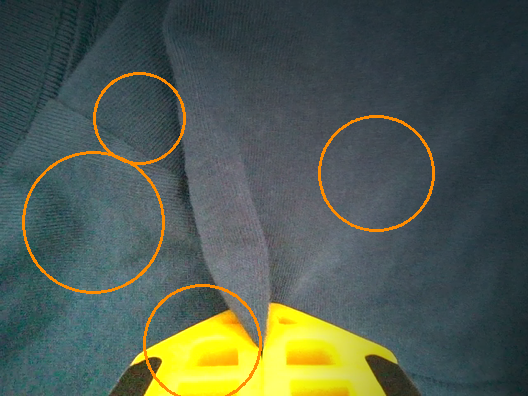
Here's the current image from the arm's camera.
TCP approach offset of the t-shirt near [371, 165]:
22 millimeters
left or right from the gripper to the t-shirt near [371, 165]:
Right
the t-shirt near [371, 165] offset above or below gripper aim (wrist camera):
39 millimeters up
